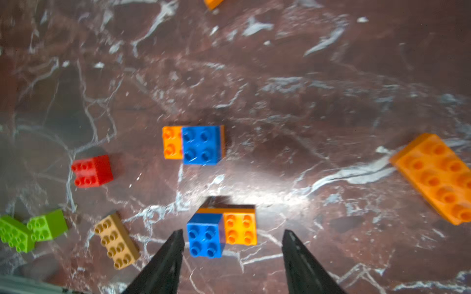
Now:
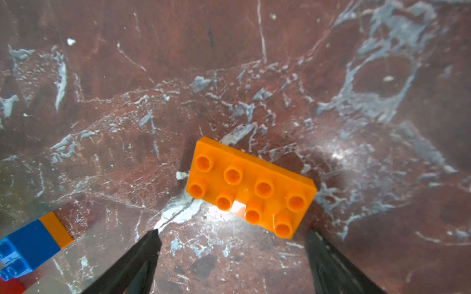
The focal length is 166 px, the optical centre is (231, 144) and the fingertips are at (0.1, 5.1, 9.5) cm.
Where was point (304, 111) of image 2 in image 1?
out of view
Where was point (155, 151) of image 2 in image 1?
[373, 124]
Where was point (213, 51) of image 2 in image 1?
out of view
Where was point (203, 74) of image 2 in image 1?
[454, 94]
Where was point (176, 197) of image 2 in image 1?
[364, 163]
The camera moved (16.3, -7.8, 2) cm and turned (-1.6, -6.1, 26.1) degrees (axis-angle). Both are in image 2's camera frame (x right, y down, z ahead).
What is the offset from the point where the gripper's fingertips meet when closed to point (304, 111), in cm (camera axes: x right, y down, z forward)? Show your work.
Match in image 1: out of view, so can't triangulate
Depth: about 8.0 cm
Right of the camera = (x - centre x) * depth / focal length = (304 - 231) * 8.0 / 166 = 3.5 cm
Down from the camera = (y - centre y) * depth / focal length = (111 - 144) * 8.0 / 166 = -1.6 cm
Offset = (right, down, depth) - fingertips = (3.5, -1.6, 8.0) - (0.1, 5.1, 9.5) = (3.4, -6.7, -1.5) cm
Would closing now pinch that exact spot? no
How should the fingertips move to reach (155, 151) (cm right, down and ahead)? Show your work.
Match in image 1: (373, 124)
Lens distortion: small
Corrected for the turn = (373, 124) rotated by (1.6, 6.1, -26.1) degrees = (380, 46)
Shift in x = 380 - 155 = 225 px
Pixels from centre = 380 - 231 = 149 px
Depth = (focal length * move right - pixels from centre * move ahead) / shift = (166 * 16.3 - 149 * 2) / 225 = (2705.8 - 298) / 225 = 2407.8 / 225 = 10.7 cm
Right of the camera = (x - centre x) * depth / focal length = (155 - 231) * 10.7 / 166 = -4.9 cm
Down from the camera = (y - centre y) * depth / focal length = (151 - 144) * 10.7 / 166 = 0.5 cm
Offset = (right, down, depth) - fingertips = (-4.9, 0.5, 10.7) - (0.1, 5.1, 9.5) = (-5.0, -4.6, 1.2) cm
Would closing now pinch that exact spot? no
